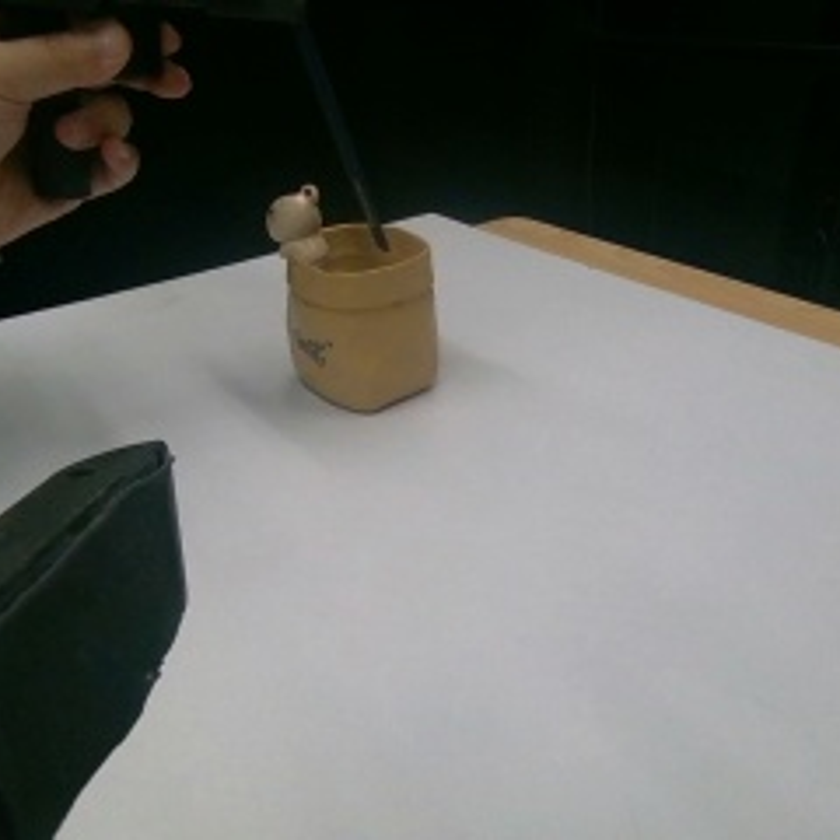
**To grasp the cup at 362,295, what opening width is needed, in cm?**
About 7.5 cm.

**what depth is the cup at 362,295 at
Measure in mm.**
Around 361 mm.

